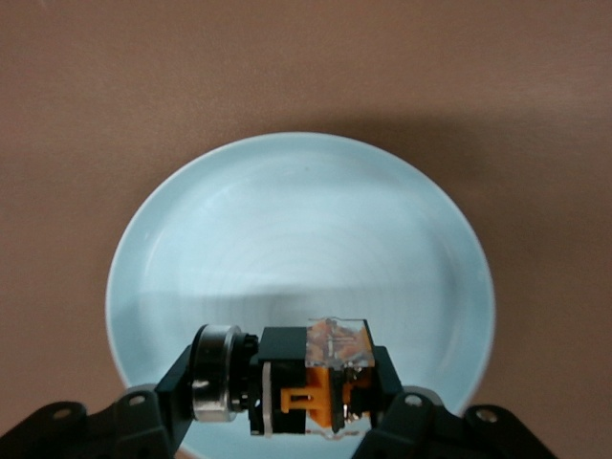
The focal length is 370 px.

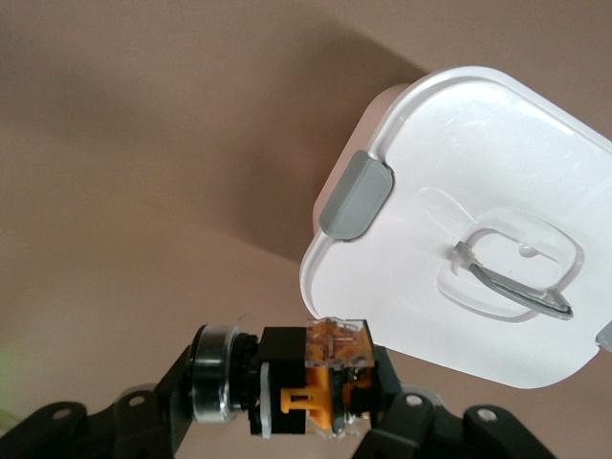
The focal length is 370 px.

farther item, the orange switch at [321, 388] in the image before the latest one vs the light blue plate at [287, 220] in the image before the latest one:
The light blue plate
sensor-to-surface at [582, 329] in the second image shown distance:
35.6 cm
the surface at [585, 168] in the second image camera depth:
27.3 cm
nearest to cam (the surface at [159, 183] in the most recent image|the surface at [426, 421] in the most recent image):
The surface at [426, 421] in the most recent image
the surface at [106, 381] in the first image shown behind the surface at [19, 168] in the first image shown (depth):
2.8 cm
